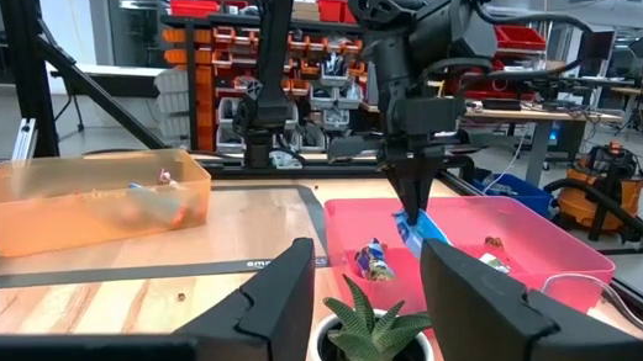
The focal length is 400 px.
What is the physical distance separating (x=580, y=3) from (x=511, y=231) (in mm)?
5690

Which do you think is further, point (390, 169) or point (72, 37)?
point (72, 37)

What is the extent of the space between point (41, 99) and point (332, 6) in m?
1.919

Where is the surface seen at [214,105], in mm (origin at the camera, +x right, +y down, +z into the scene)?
(-681, -477, 2550)

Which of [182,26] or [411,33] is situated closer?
[411,33]

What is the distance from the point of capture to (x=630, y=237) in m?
2.570

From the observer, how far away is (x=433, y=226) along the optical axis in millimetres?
415

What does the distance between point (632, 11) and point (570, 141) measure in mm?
2771

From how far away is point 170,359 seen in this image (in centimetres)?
3.5

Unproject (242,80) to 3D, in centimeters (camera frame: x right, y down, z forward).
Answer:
(-46.9, -59.2, 238.5)

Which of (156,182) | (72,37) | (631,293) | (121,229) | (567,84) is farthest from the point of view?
(72,37)

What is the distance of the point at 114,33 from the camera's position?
14.596 ft

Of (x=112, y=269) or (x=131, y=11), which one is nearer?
(x=112, y=269)

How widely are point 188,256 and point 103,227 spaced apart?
11.4cm

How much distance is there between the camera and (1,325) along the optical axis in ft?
1.135

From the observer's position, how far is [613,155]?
8.173 ft

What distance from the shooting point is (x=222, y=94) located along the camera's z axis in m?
2.478

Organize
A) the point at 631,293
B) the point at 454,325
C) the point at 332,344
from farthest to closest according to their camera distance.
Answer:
the point at 631,293
the point at 332,344
the point at 454,325

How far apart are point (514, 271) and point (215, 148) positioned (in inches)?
93.66

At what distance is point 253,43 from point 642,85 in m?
4.932

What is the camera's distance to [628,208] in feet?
8.312

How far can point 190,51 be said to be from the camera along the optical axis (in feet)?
8.230

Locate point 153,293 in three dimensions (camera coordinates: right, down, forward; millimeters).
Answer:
(-169, 114, 401)
